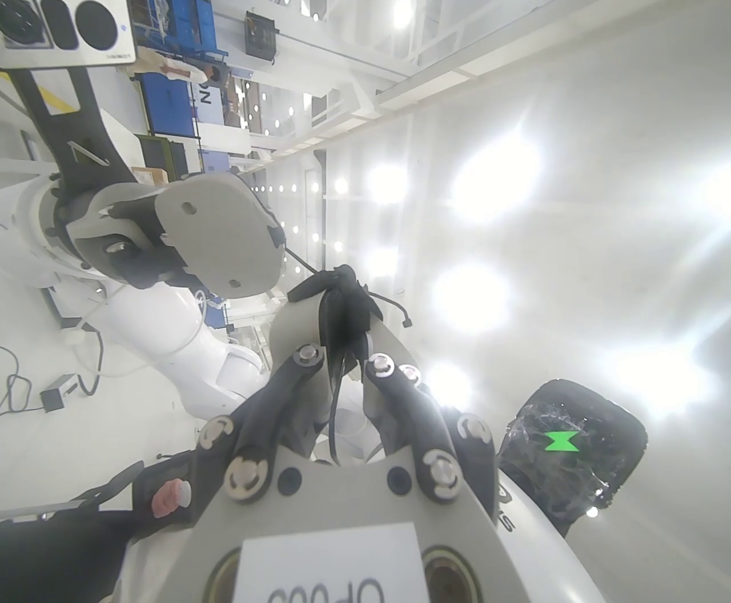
the surface at (513, 509) z distance from camera (meters): 0.28
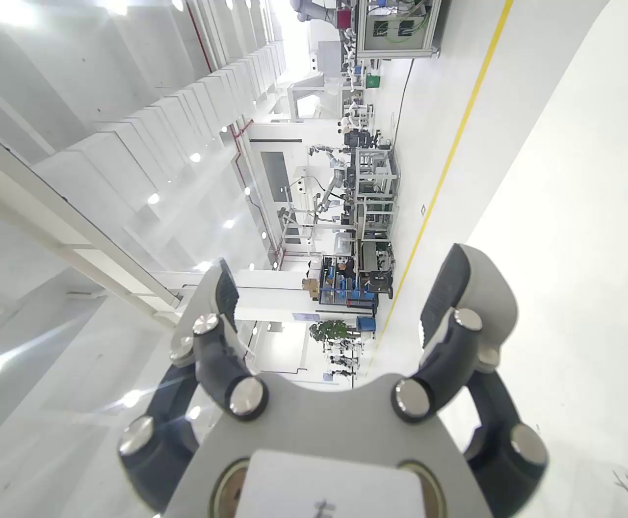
the surface at (391, 446) z distance from camera (meters): 0.05
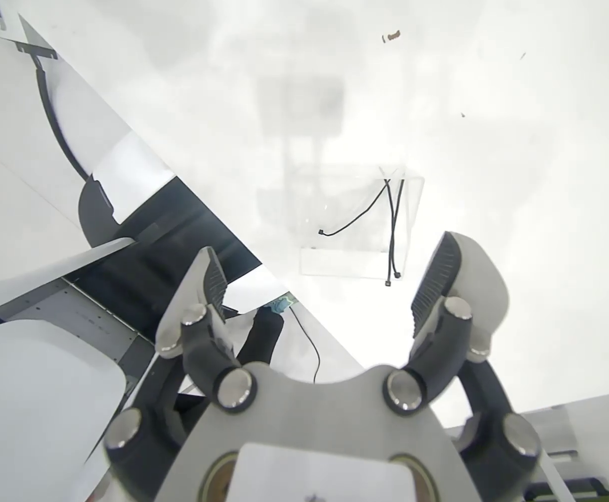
the surface at (192, 31) z distance from camera (meters): 0.16
